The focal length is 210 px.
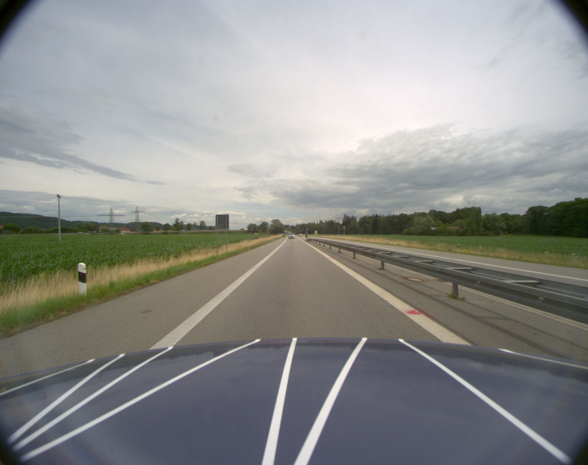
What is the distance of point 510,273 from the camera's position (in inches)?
348

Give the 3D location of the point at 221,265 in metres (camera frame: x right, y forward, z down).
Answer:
(-4.09, 11.56, 1.72)

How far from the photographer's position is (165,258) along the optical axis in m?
21.4

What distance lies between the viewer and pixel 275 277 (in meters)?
7.88

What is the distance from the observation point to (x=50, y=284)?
11061 millimetres

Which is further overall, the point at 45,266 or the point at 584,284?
the point at 45,266

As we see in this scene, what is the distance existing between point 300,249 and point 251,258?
24.7ft

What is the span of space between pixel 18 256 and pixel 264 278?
28857 mm

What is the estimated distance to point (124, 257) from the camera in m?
20.7

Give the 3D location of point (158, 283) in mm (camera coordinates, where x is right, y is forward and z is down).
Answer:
(-4723, 7112, 1683)

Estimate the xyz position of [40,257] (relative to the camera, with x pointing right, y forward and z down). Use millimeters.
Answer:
(-24869, 20199, 2169)

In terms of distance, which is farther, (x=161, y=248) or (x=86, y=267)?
(x=161, y=248)

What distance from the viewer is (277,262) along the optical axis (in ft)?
39.6

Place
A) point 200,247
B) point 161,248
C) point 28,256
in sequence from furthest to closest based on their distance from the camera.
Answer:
point 200,247
point 161,248
point 28,256

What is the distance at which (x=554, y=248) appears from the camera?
3835 cm

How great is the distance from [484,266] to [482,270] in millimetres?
1208

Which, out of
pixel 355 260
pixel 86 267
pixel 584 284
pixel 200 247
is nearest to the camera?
pixel 584 284

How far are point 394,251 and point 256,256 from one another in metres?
12.5

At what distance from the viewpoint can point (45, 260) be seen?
17227 millimetres

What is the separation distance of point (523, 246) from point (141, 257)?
2504 inches

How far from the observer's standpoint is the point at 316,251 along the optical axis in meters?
18.4

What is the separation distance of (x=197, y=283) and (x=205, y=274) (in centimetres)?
173

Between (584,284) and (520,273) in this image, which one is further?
(520,273)
